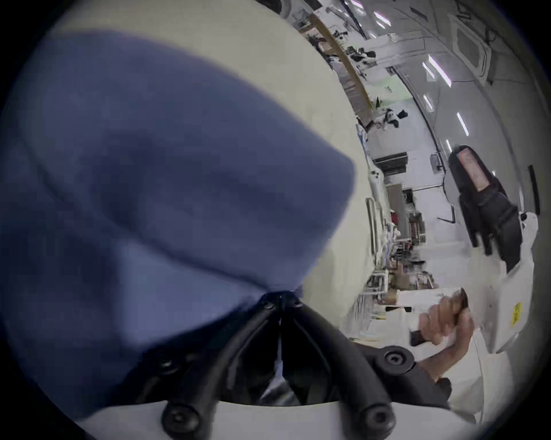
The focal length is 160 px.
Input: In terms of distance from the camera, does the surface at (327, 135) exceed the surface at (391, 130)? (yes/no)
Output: No.
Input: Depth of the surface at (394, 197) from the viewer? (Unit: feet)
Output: It's 9.0 feet away.
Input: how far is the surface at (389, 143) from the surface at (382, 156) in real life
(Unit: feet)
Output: Around 1.4 feet.
